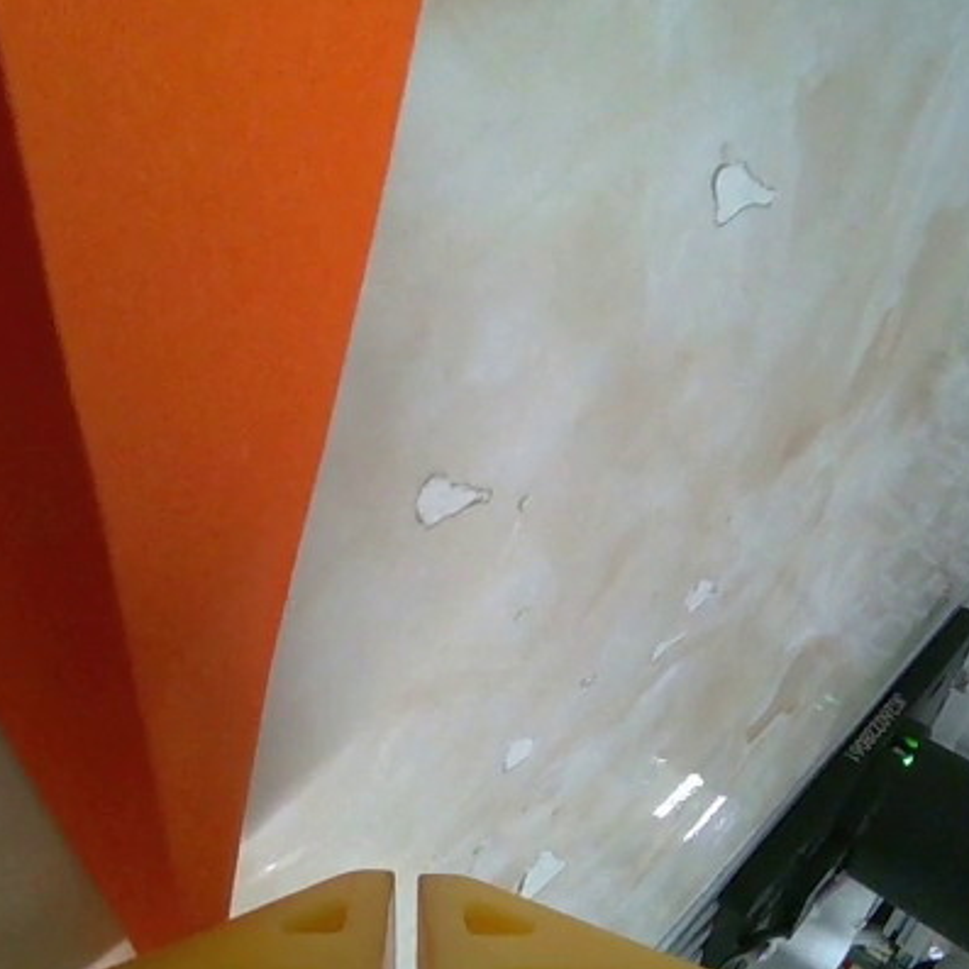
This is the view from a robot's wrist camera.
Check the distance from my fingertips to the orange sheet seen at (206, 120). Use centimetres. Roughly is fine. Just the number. 7
